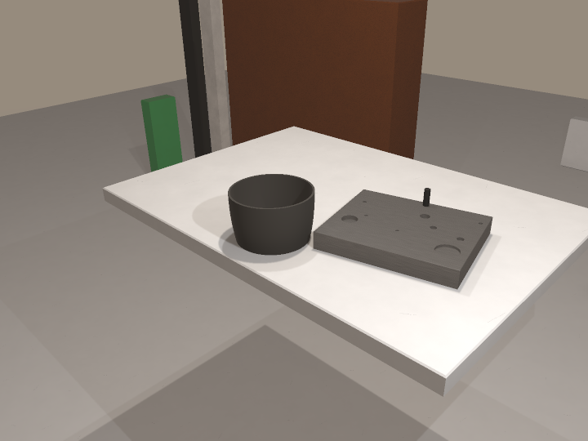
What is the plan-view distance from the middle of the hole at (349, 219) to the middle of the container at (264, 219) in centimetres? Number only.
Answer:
12
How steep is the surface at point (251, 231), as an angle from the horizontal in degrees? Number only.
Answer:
85
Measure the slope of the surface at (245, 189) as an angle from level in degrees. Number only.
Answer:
88
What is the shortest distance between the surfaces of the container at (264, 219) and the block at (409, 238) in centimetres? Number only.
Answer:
1
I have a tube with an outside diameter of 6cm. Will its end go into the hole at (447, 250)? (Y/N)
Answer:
N
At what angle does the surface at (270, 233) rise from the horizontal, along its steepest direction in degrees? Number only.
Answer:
85
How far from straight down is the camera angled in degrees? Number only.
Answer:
63
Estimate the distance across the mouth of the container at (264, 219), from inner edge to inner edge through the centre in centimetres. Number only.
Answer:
12
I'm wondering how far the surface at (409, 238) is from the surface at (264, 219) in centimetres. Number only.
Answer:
21
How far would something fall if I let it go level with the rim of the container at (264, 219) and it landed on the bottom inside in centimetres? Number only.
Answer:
7
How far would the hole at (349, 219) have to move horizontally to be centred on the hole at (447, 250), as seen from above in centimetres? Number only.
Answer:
16
